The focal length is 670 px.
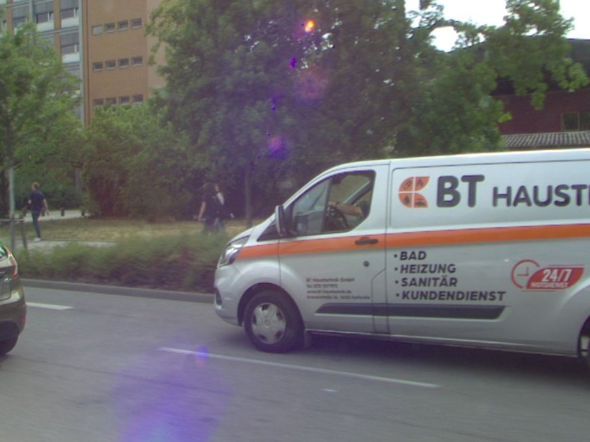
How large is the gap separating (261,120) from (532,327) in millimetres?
11161

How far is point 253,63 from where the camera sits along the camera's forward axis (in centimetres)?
1716

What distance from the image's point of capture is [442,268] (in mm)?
6195

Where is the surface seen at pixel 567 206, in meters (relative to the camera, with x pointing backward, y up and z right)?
(-5.76, 0.12, 2.24)

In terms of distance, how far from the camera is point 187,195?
29.2 meters

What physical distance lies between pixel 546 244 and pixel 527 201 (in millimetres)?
382

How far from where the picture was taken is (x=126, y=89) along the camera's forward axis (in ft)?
214

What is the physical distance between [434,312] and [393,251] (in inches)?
25.1

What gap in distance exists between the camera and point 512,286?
19.5 feet

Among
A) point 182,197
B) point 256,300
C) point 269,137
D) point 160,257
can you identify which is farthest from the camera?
point 182,197

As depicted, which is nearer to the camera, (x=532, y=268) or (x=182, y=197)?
(x=532, y=268)

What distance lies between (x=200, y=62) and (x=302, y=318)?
12911mm

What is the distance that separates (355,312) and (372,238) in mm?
724

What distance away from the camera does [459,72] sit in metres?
18.7

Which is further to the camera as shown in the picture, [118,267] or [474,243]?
[118,267]

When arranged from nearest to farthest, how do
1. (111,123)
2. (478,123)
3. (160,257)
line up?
(160,257) < (478,123) < (111,123)

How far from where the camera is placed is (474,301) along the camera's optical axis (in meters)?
6.07

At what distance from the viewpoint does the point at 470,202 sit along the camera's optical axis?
610 cm

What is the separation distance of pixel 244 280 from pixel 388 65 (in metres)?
12.4

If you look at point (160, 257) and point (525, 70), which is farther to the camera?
point (525, 70)

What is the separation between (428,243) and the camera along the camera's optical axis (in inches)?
244

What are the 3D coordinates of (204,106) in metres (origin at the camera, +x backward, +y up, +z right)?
(-17.30, 2.89, -2.40)

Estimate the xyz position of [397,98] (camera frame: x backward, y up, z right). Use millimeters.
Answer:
(-18596, 3267, 2763)
